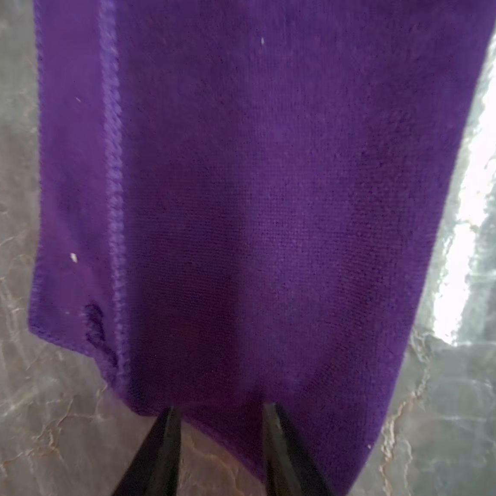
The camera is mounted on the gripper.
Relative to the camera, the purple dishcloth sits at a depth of 94 mm.
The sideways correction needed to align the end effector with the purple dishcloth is 10 mm right.
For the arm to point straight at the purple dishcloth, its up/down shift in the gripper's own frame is 79 mm up.
